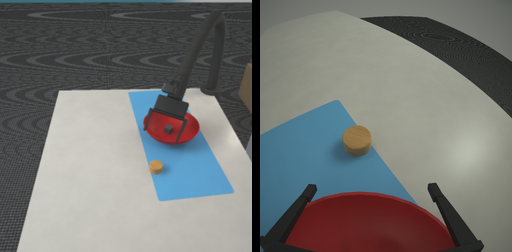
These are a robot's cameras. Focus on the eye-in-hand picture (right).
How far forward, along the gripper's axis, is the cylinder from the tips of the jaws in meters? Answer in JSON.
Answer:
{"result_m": 0.083}
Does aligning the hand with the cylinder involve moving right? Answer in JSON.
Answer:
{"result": false}
